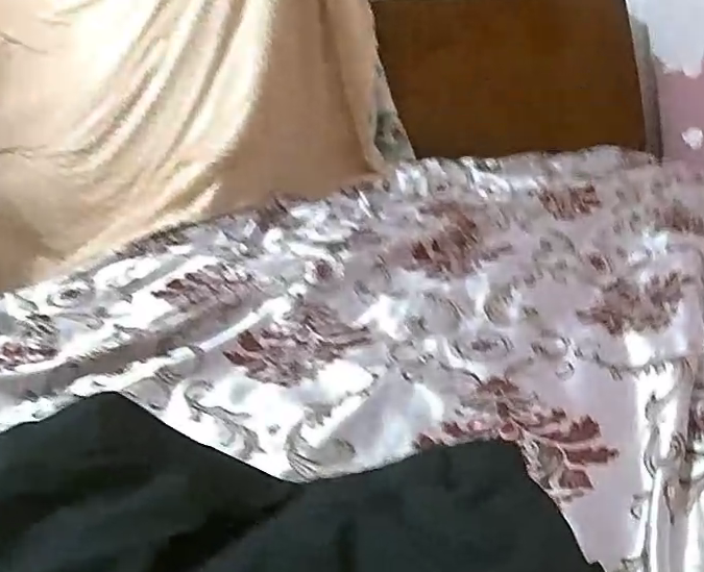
Prompt: What's the depth to the spot at (639,354)?
[A] 52.7 cm [B] 36.0 cm
Response: [A]

Prompt: What is the distance between the spot at (515,548) and the spot at (630,406), measured point to point?
[A] 19.7 cm [B] 28.8 cm
Response: [B]

Prompt: For the spot at (3,1) and the spot at (630,406), whose distance to the camera is larger?
[A] the spot at (630,406) [B] the spot at (3,1)
Response: [B]

Prompt: Say how far the spot at (639,354) is from the spot at (10,504).
[A] 32.0 cm [B] 13.2 cm [C] 49.8 cm [D] 20.6 cm
Response: [C]

Prompt: Need depth of the spot at (442,121) from the camera.
[A] 343.8 cm [B] 165.8 cm
Response: [B]

